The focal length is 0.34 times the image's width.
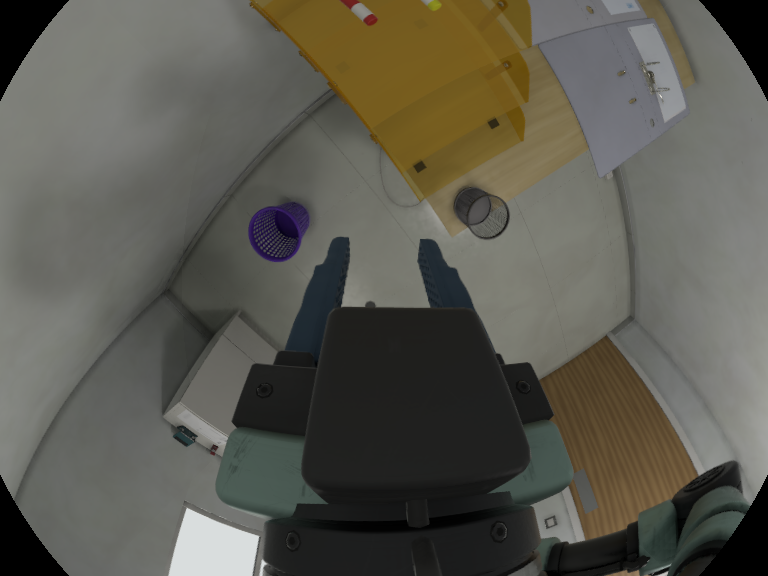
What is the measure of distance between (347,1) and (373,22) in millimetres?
46

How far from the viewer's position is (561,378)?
1792mm

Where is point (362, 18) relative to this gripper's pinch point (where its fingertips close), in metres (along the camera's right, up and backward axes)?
(-0.025, 0.290, -0.014)

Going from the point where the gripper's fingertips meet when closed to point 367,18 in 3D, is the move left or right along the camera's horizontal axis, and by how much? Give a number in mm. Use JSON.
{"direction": "left", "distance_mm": 19}

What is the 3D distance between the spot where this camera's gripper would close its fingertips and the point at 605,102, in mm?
697

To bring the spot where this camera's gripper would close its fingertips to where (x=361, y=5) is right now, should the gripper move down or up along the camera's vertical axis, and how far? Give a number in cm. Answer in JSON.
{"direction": "up", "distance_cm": 30.5}

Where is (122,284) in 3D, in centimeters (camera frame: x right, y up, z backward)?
(-110.3, 1.5, -68.3)

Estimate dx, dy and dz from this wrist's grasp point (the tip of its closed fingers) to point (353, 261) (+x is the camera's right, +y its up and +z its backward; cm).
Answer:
(-16.6, 11.8, -121.9)

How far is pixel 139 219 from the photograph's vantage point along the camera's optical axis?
52.6cm

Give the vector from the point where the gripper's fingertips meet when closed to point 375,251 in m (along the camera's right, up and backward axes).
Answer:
(-0.045, 0.168, -1.190)

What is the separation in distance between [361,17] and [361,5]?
0.061ft

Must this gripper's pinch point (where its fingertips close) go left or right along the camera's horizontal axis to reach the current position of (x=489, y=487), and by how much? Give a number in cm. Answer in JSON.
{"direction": "right", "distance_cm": 1.6}

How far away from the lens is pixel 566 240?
4.265ft

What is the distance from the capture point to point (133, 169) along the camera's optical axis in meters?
0.344

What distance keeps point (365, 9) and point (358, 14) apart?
0.035ft

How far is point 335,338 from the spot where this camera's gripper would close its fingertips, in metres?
0.128

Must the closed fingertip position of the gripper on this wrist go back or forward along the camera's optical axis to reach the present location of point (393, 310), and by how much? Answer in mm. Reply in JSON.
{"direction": "back", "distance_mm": 116}

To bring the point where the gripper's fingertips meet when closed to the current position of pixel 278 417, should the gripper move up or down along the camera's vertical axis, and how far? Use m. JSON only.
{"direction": "down", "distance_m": 0.055}

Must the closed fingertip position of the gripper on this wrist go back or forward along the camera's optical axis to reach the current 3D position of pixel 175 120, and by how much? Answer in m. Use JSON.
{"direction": "forward", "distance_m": 0.184}

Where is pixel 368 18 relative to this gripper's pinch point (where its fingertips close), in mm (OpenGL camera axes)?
(-18, 286, -12)
